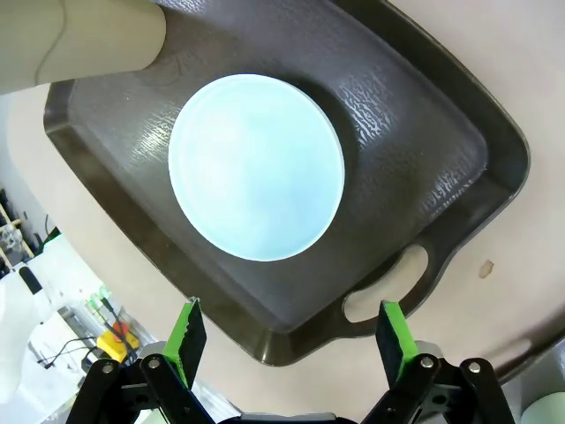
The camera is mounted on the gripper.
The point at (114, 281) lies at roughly 38.1 cm from the camera.
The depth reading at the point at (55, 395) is 59.1 cm.
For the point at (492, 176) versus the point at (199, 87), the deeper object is the point at (199, 87).
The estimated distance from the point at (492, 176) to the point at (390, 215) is 7.7 cm.
